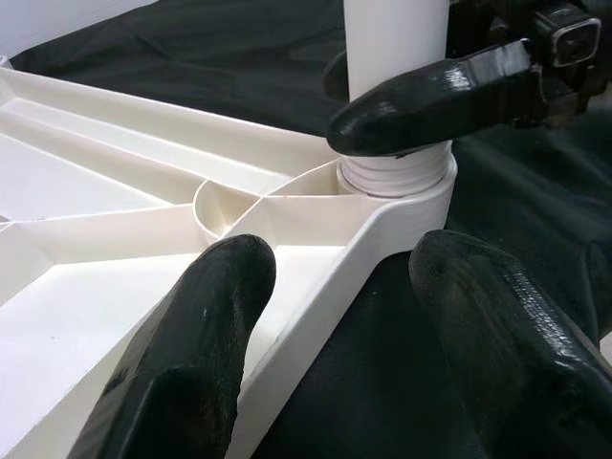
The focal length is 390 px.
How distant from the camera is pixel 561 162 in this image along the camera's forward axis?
0.643 ft

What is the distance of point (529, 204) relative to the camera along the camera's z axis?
0.180 meters

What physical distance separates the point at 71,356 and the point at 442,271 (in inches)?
5.37

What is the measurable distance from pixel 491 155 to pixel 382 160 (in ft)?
0.316

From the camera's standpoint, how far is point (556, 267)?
0.157 m

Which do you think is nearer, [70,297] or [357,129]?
[357,129]

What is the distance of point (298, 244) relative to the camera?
16.0cm

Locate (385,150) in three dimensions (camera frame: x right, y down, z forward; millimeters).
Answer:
(24, -24, 127)

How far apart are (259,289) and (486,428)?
0.051m

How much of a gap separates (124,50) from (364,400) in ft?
1.304

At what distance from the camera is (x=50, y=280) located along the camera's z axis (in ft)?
0.575

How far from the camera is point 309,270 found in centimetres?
15.0

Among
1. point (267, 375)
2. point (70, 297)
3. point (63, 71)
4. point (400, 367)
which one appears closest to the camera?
point (267, 375)

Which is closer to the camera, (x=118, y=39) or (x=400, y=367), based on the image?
(x=400, y=367)

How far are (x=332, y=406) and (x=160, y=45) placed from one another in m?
0.374

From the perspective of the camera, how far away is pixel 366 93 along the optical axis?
0.421 ft

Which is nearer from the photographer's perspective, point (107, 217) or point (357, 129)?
point (357, 129)

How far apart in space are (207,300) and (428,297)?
0.052m

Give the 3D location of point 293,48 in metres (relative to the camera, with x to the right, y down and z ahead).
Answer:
(-0.014, -0.150, 0.332)

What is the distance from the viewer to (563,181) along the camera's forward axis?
0.188 metres

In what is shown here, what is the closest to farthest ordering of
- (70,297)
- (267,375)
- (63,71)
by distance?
1. (267,375)
2. (70,297)
3. (63,71)

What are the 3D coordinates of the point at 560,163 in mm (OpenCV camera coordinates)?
(124, -31, 195)

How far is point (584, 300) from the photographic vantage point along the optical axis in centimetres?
14.5
